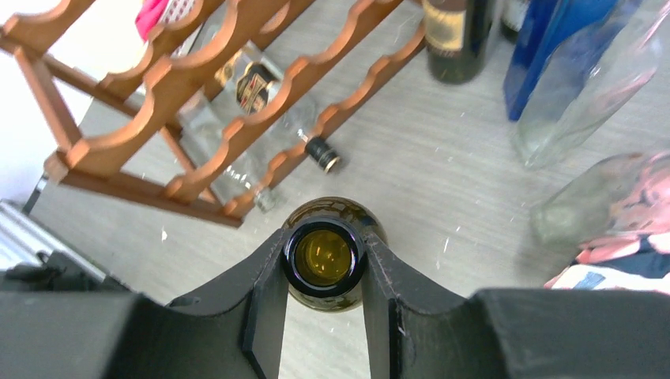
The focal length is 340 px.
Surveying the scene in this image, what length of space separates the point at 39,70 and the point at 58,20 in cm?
5.7

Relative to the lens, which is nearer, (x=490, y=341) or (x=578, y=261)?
(x=490, y=341)

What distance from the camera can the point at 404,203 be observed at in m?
0.448

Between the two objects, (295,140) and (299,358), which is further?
(295,140)

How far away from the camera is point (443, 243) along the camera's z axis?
422mm

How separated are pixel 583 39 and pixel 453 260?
0.258 metres

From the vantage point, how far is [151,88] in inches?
10.56

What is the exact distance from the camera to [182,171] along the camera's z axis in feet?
1.874

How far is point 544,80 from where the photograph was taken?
29.5cm

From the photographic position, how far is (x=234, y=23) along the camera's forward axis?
275mm

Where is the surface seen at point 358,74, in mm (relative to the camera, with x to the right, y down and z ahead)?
(41, -179, 513)

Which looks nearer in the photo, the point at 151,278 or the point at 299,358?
the point at 299,358

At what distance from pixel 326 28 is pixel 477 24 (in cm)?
26.8

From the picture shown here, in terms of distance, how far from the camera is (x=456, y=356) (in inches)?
1.79

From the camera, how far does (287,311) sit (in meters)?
0.461

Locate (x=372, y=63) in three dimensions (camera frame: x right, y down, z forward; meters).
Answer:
(0.062, -0.195, 0.509)

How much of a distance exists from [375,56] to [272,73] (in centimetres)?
15.6

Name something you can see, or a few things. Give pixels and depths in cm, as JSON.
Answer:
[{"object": "reddish-brown wine rack", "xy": [126, 134], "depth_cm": 28.8}]
